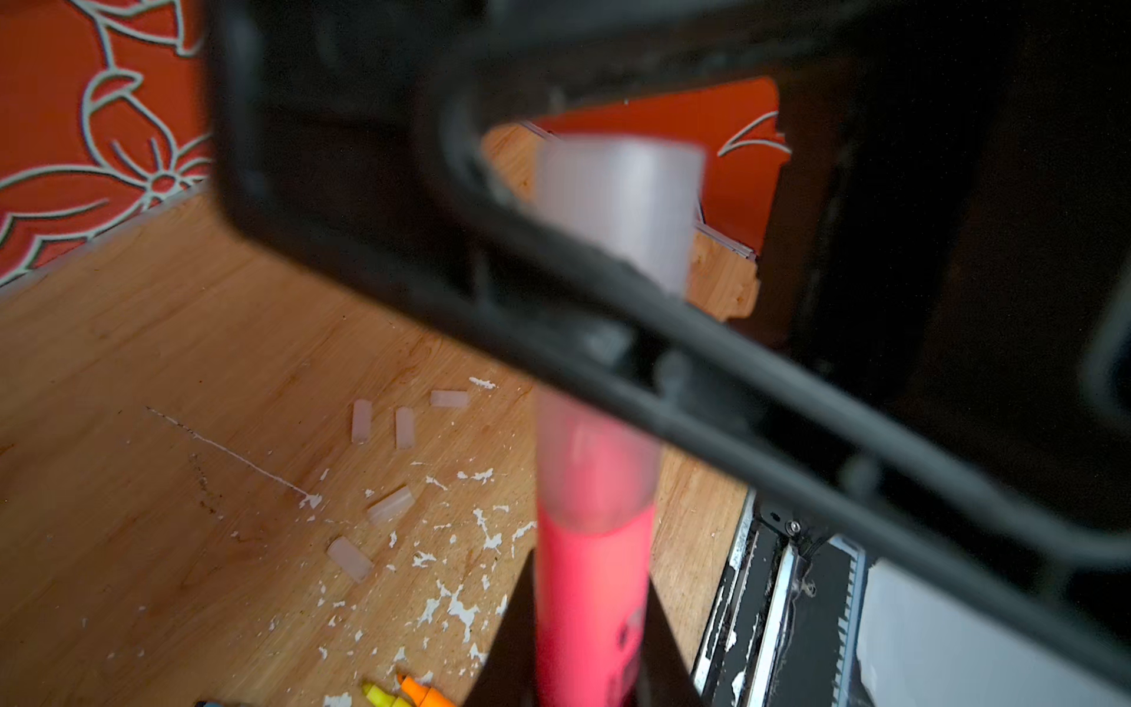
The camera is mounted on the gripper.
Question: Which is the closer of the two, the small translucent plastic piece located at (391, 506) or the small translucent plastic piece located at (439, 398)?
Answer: The small translucent plastic piece located at (391, 506).

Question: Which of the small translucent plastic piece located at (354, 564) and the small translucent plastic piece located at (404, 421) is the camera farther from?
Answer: The small translucent plastic piece located at (404, 421).

